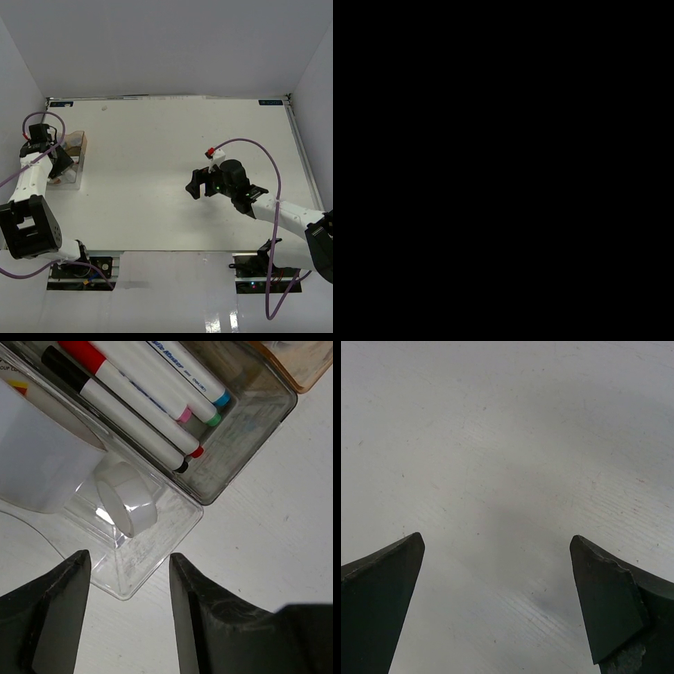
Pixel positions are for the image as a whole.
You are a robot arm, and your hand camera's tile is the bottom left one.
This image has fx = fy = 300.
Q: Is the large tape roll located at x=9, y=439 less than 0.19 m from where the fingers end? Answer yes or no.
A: Yes.
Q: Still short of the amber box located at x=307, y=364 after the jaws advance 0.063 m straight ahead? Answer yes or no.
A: Yes.
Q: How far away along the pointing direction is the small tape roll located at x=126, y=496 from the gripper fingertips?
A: About 0.049 m.
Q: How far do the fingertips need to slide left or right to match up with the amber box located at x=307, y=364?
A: 0.096 m right.
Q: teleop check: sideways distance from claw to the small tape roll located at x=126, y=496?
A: 0.003 m left.
